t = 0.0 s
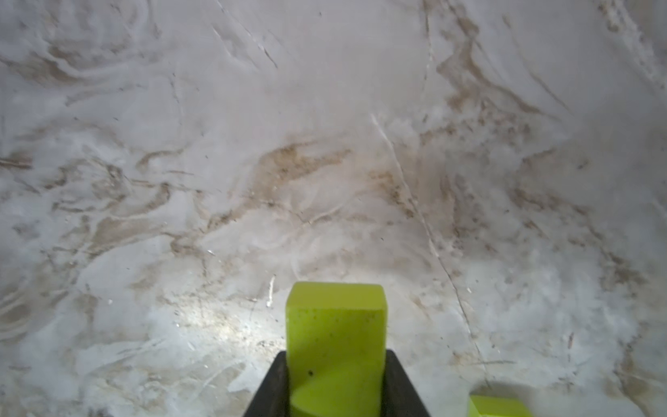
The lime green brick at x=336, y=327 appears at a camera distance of 76mm.
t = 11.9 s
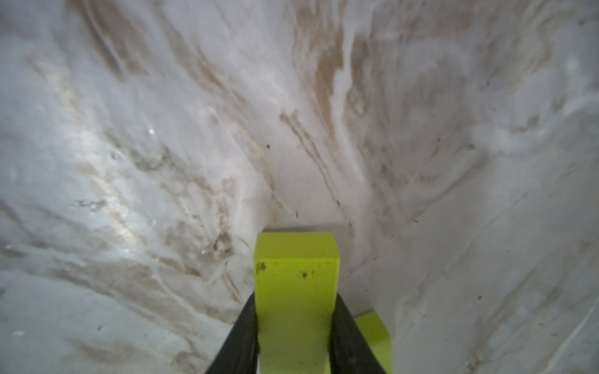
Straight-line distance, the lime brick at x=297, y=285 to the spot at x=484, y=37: 107mm.
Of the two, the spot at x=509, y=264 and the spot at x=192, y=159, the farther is the spot at x=509, y=264.
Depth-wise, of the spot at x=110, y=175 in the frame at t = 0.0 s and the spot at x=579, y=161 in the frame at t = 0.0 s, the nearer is the spot at x=579, y=161 in the frame at t = 0.0 s.
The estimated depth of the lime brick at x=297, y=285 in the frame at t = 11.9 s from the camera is 73mm.
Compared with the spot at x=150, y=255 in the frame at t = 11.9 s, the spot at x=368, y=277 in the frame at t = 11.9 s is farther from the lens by 26mm.
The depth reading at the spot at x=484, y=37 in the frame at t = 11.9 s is 76mm.
